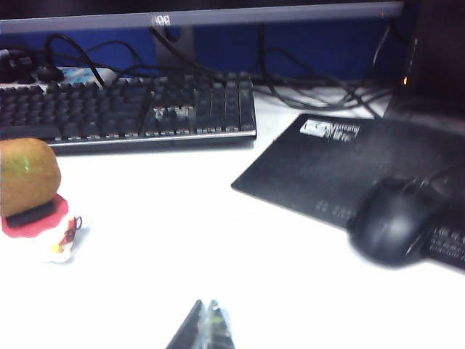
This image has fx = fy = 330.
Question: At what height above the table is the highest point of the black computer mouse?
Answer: It reaches 3.3 centimetres.

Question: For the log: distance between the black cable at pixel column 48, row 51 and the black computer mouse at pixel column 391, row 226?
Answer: Straight line: 57.4 centimetres.

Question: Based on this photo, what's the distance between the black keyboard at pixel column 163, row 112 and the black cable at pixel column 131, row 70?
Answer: approx 21.6 centimetres

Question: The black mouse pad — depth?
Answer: 38.6 centimetres or so.

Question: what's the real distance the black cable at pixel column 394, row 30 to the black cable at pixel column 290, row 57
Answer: I'd say 16.6 centimetres.

